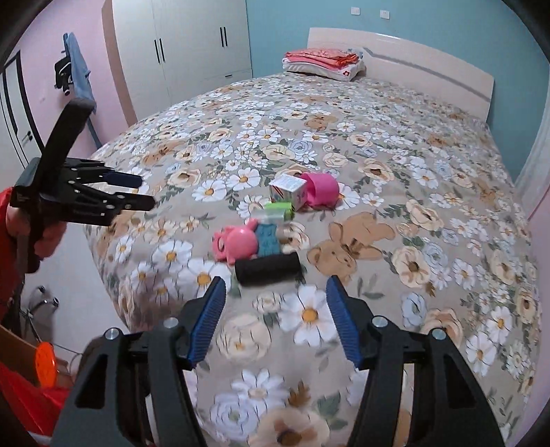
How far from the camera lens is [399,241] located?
1.018ft

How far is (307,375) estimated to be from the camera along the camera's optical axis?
0.192 meters

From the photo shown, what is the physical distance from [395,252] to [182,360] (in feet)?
1.071

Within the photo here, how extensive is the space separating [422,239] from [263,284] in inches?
11.09

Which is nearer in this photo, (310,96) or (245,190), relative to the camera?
(245,190)

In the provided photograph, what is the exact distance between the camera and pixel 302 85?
3.756ft

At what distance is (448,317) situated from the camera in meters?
0.216

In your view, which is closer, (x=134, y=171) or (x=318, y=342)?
(x=318, y=342)

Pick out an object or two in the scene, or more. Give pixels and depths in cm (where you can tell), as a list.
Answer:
- black foam roll (267,268): 27.1 cm
- white wardrobe (185,42)
- small printed carton (288,190): 35.6 cm
- pink cup (321,190): 36.4 cm
- green block (282,207): 35.9 cm
- headboard (432,63)

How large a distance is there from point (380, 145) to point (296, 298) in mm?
525

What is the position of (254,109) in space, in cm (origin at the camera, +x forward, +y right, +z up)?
(80.1, -8.7, 47.8)

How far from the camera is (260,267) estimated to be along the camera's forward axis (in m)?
0.272

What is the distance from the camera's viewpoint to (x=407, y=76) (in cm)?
119.4

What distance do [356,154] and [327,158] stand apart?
0.083m

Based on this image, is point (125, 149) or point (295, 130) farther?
point (125, 149)

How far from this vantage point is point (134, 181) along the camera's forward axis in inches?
9.45

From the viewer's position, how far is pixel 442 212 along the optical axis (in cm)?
35.5

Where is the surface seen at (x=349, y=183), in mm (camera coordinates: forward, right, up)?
(429, 159, 85)
